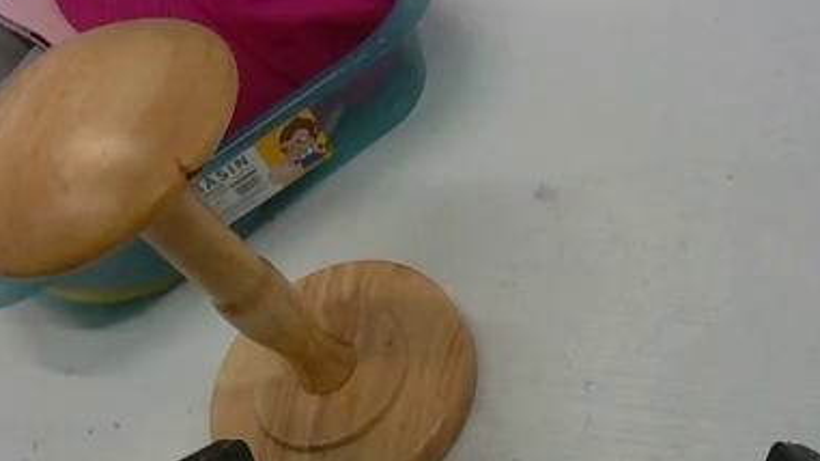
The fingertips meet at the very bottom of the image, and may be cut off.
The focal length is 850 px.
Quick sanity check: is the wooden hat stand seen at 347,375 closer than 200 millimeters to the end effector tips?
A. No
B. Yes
A.

